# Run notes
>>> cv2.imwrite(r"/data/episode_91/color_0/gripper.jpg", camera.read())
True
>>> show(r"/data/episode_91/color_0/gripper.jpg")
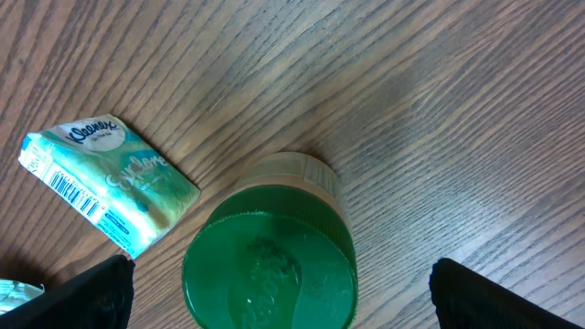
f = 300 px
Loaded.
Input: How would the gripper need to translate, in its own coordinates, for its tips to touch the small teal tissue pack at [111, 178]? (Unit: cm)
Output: Left: 8.9 cm, up: 0.4 cm, forward: 5.7 cm
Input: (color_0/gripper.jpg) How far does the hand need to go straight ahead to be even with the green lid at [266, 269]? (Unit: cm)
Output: Around 0.5 cm
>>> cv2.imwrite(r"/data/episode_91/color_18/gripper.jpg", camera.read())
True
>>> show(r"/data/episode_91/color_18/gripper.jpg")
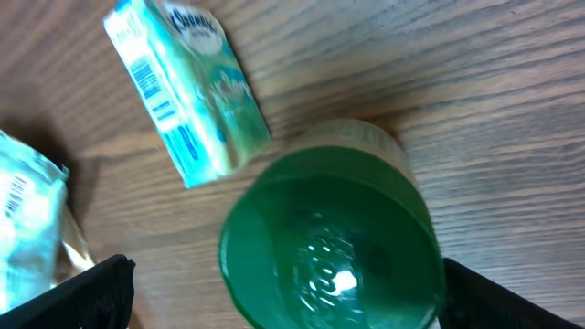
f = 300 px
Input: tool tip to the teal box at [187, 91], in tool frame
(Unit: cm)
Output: Left: 4.0 cm, up: 4.9 cm, forward: 4.4 cm
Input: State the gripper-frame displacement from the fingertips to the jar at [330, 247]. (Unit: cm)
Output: Right: 1.1 cm, up: 1.8 cm, back: 1.0 cm
